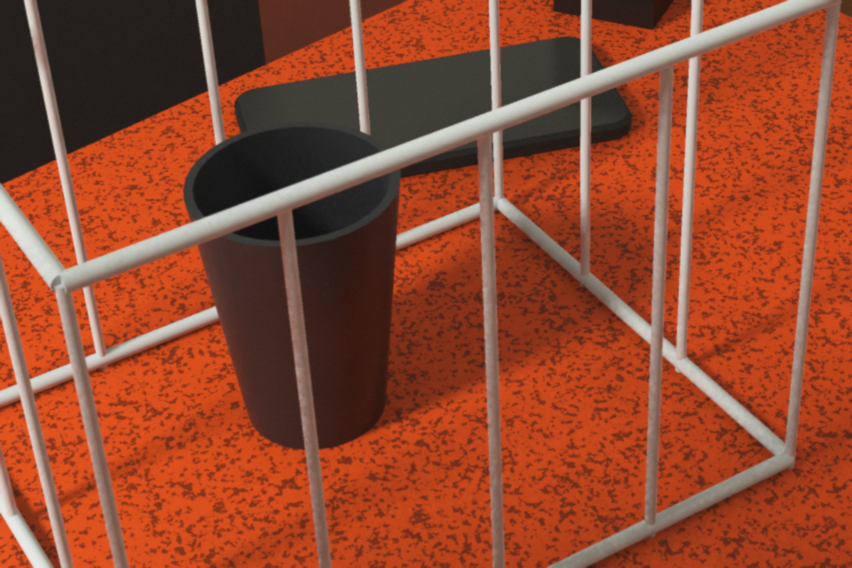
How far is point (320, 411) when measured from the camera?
608mm

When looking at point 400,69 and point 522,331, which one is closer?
point 522,331

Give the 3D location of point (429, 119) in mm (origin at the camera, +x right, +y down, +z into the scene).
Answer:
(2, -67, 761)

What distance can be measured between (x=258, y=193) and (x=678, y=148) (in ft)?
0.681

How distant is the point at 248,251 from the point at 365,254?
3.6cm

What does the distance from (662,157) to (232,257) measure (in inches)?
5.64

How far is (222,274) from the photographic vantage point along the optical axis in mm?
576

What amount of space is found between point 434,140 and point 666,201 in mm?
84

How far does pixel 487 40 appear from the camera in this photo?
824mm

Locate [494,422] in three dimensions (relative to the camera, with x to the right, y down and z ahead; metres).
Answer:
(0.019, 0.038, 0.514)

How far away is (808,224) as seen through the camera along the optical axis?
0.544 m

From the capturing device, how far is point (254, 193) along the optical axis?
0.615 meters

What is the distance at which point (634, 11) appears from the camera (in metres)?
0.822

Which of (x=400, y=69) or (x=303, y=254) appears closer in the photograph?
(x=303, y=254)

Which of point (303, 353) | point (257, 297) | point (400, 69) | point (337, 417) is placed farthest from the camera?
point (400, 69)

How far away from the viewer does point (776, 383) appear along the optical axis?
63.6 centimetres

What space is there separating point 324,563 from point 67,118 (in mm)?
748

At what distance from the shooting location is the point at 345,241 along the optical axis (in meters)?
0.562

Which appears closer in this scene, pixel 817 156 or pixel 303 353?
pixel 303 353

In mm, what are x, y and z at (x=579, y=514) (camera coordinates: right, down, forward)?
(49, 73, 592)

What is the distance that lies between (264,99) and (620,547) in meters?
0.288

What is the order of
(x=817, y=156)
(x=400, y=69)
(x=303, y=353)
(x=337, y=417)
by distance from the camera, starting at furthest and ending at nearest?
(x=400, y=69) → (x=337, y=417) → (x=817, y=156) → (x=303, y=353)

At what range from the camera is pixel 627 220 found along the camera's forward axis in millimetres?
714
